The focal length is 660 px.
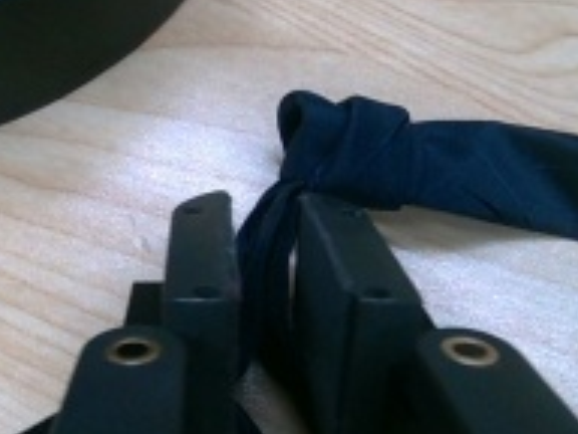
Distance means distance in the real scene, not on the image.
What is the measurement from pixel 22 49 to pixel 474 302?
8.8 centimetres

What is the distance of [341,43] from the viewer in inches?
5.33

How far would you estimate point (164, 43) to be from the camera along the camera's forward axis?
0.433 feet

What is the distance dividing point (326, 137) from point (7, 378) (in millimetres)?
65

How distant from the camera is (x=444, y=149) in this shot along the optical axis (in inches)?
4.35

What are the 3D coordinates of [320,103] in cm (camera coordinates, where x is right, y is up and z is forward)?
(0.4, 1.7, 9.8)

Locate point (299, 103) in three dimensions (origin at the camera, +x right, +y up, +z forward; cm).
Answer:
(0.1, 1.7, 9.9)

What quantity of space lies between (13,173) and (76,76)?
22 millimetres

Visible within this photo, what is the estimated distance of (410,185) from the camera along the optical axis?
0.337ft

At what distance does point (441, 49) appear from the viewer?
0.14m

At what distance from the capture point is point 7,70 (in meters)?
0.11

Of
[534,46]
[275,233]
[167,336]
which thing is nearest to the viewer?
[167,336]

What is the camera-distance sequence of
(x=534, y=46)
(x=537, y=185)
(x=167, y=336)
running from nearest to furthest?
(x=167, y=336) < (x=537, y=185) < (x=534, y=46)

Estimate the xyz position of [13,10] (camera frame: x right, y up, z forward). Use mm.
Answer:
(-43, 32, 98)

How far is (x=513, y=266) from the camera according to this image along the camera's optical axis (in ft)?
0.39

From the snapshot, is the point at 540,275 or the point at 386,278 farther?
the point at 540,275

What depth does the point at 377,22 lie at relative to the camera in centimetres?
13.8

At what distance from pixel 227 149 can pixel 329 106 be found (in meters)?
0.03

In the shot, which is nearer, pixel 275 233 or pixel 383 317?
pixel 383 317

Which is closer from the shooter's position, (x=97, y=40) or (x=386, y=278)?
(x=386, y=278)

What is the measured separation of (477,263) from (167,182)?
2.24 inches

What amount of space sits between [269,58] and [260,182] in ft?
0.09

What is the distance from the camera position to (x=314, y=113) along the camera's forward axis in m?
0.10
